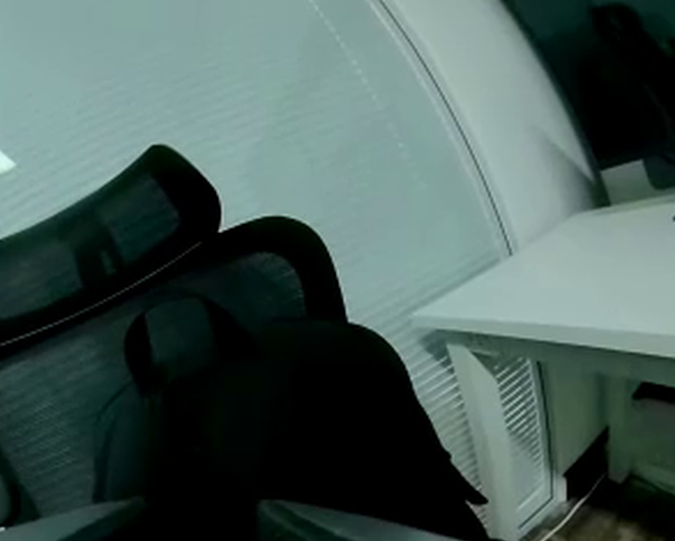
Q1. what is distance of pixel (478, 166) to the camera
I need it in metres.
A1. 0.865 metres from the camera.

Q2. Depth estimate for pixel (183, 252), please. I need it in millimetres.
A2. 368 millimetres, roughly.

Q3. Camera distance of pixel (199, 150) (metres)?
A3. Depth: 0.600 metres.

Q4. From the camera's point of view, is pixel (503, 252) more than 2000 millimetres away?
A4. no

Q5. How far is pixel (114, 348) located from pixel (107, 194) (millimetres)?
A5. Looks like 206 millimetres.

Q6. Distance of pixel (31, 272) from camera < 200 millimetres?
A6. no

